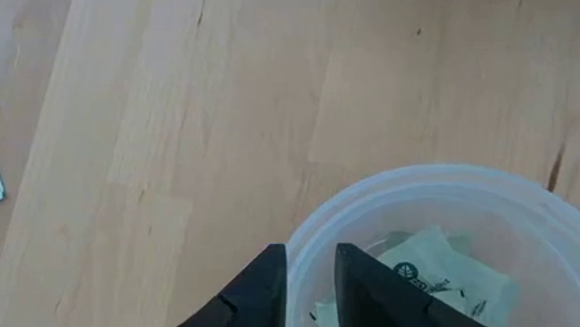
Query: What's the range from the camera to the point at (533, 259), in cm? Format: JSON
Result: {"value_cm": 15.0}
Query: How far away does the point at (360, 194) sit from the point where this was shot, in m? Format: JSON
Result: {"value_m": 0.130}
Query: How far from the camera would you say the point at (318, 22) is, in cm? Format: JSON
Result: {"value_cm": 20.0}
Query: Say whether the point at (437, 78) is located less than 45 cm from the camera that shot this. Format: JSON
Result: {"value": true}
